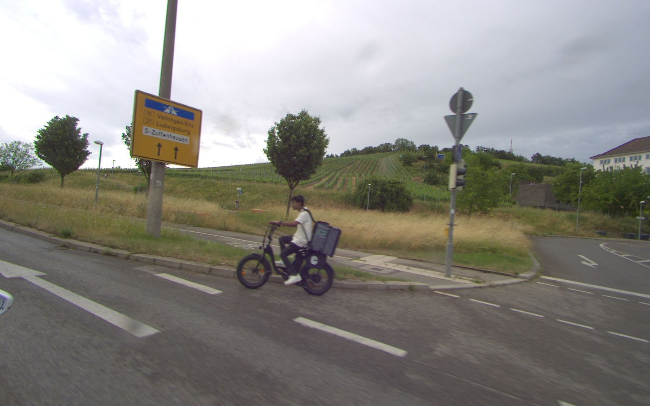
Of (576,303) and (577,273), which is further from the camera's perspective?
(577,273)

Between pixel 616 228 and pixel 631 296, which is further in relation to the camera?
pixel 616 228

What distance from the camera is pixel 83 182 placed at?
2147 inches

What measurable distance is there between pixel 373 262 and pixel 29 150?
147 ft

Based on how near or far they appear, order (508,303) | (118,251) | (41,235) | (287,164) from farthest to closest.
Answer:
(287,164) > (41,235) > (118,251) > (508,303)

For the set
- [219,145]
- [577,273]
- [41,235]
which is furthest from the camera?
[577,273]

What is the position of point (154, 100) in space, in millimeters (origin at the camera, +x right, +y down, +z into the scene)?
(-4913, -3077, 9558)

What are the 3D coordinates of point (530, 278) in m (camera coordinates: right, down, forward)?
(5.66, 1.78, 9.26)

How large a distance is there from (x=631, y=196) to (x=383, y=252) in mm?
44269

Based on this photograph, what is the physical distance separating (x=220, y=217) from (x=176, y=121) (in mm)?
6774

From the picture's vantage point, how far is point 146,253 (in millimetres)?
7142

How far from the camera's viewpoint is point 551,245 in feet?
73.7

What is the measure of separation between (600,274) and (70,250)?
16.2 meters

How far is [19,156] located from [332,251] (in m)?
47.5

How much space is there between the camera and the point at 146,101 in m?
9.39

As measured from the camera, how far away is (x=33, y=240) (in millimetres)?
8000

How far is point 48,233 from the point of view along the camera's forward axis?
340 inches

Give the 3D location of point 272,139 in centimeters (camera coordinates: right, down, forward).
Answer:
(-283, -364, 1730)

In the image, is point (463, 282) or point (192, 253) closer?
point (192, 253)

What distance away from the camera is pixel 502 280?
28.9ft

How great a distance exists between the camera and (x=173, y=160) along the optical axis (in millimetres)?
10057

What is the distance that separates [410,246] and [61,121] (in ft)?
109

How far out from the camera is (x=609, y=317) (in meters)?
6.42
